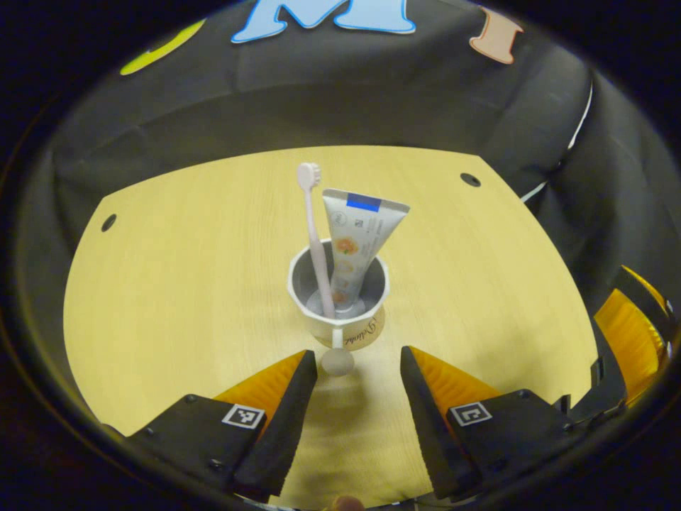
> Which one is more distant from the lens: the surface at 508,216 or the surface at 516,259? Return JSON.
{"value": "surface at 508,216"}
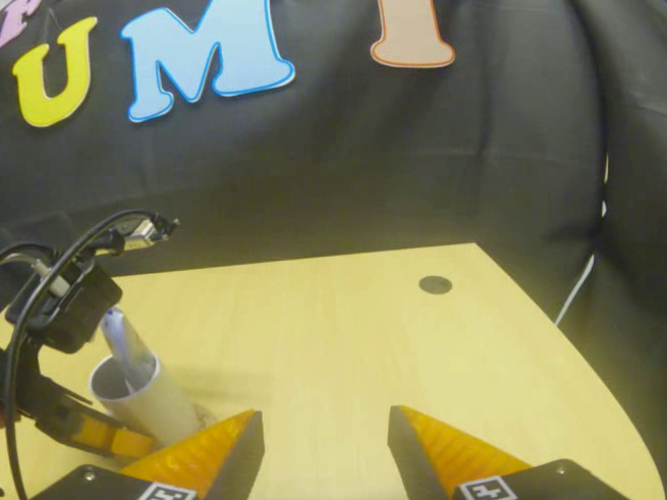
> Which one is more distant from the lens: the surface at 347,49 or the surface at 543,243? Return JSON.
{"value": "surface at 543,243"}
